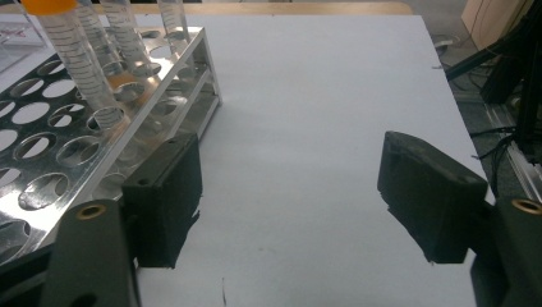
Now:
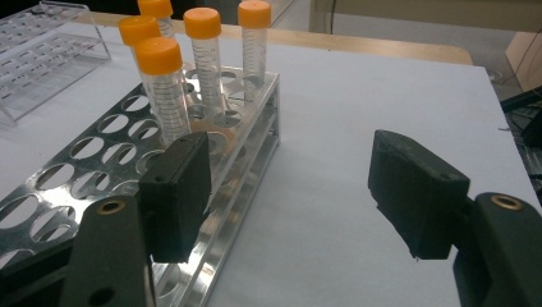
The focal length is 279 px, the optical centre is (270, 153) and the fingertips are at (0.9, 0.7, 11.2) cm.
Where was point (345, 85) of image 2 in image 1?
[288, 44]
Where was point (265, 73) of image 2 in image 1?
[188, 28]
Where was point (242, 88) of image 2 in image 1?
[165, 43]
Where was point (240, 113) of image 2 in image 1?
[162, 64]
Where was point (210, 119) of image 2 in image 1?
[129, 73]
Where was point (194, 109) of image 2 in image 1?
[113, 66]
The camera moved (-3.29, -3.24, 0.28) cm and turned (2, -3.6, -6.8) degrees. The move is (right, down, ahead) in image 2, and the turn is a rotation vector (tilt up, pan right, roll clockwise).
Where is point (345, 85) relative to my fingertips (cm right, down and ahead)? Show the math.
Match in image 1: (288, 44)
Lens distortion: small
Corrected for the turn = (288, 44) rotated by (-2, 3.6, 6.8) degrees = (317, 58)
Disparity in x = 317 - 345 = -28 px
Pixels from centre = 317 - 270 = 47 px
Depth = (focal length * move right - pixels from centre * move ahead) / disparity = (279 * (-3.29) - 47 * 0.28) / (-28) = (-917.91 - 13.16) / (-28) = -931.07 / (-28) = 33.3 cm
Right of the camera = (x - centre x) * depth / focal length = (345 - 270) * 33.3 / 279 = 9.0 cm
Down from the camera = (y - centre y) * depth / focal length = (85 - 153) * 33.3 / 279 = -8.1 cm
From the fingertips = (right, down, depth) - fingertips = (9.0, -8.1, 33.3) - (0.9, 0.7, 11.2) = (8.1, -8.8, 22.1) cm
Between the fingers? no
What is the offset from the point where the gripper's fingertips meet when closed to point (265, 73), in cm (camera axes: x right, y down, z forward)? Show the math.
Match in image 1: (188, 28)
Lens distortion: small
Corrected for the turn = (188, 28) rotated by (-2, 3.6, 6.8) degrees = (222, 34)
Disparity in x = 222 - 265 = -43 px
Pixels from centre = 222 - 270 = -48 px
Depth = (focal length * move right - pixels from centre * move ahead) / disparity = (279 * (-3.29) - (-48) * 0.28) / (-43) = (-917.91 - (-13.44)) / (-43) = -904.47 / (-43) = 21.0 cm
Right of the camera = (x - centre x) * depth / focal length = (265 - 270) * 21.0 / 279 = -0.4 cm
Down from the camera = (y - centre y) * depth / focal length = (73 - 153) * 21.0 / 279 = -6.0 cm
From the fingertips = (right, down, depth) - fingertips = (-0.4, -6.0, 21.0) - (0.9, 0.7, 11.2) = (-1.3, -6.7, 9.8) cm
Between the fingers? no
